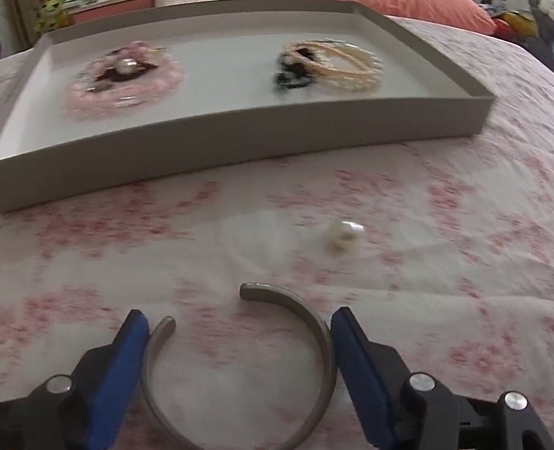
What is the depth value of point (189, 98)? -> Looks like 21.6 cm.
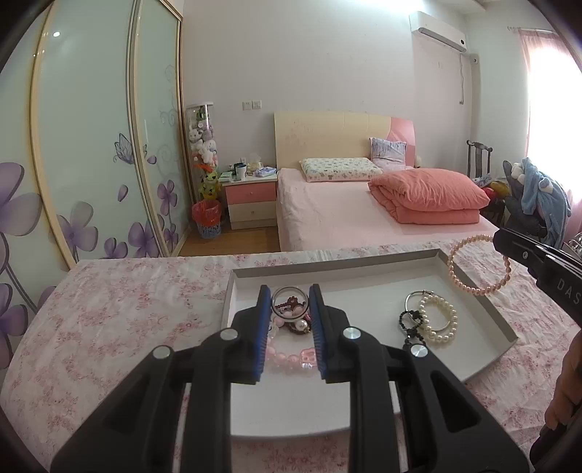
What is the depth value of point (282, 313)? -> Looks like 24.5 cm.
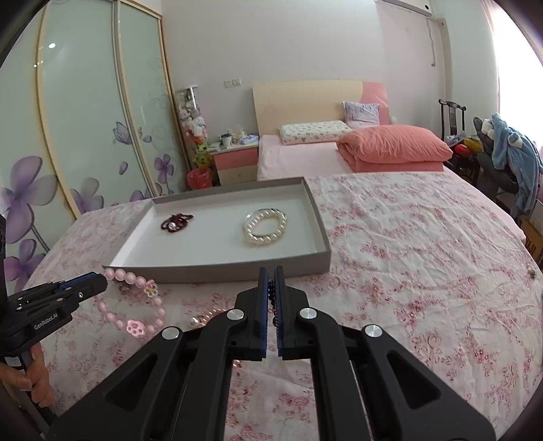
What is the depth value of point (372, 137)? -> Looks like 105.1 cm.
